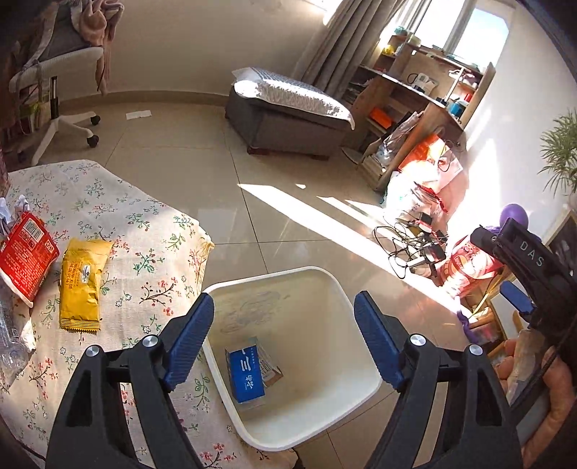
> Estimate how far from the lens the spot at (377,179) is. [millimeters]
about 1272 millimeters
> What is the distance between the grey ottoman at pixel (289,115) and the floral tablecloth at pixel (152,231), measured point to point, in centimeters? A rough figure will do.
about 90 centimeters
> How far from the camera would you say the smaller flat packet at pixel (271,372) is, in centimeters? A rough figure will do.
about 42 centimeters
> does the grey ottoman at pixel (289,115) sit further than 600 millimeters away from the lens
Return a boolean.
true
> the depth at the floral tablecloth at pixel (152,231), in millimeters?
about 277 millimeters
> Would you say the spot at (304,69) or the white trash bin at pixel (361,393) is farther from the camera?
the spot at (304,69)
